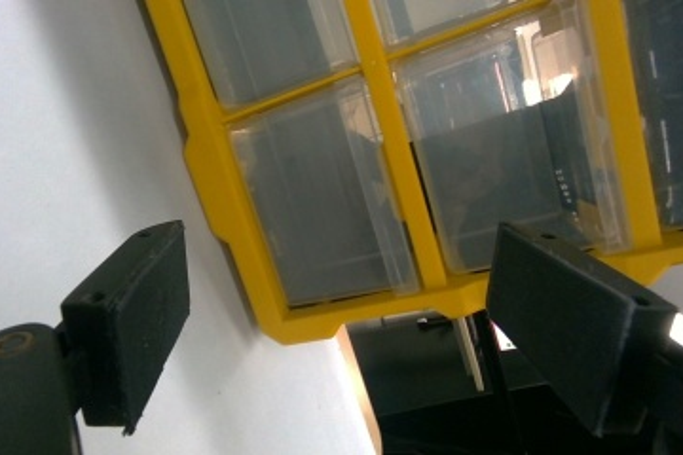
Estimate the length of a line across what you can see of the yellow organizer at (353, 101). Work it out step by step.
Actual span ≈ 21.4 cm
Edges: (191, 176), (636, 106)
Span in the image = √((636 − 191)² + (176 − 106)²) = 450 px
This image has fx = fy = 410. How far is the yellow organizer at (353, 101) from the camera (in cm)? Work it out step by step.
Depth = focal length × actual span ÷ span in the image = 410 × 21.4 ÷ 450 = 19.5 cm
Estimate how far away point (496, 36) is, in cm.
19.0
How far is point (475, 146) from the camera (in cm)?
20.4
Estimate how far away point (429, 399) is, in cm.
163.5
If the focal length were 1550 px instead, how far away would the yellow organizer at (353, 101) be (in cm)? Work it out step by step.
Depth = focal length × actual span ÷ span in the image = 1550 × 21.4 ÷ 450 = 73.7 cm
